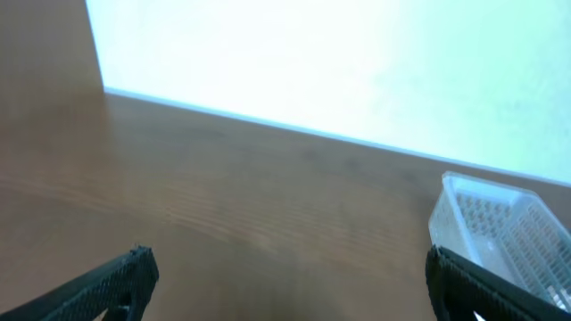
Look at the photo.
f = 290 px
gripper advance to level with the white basket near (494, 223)	26.3 centimetres
the white basket offset left or right of the gripper	29.9 centimetres right
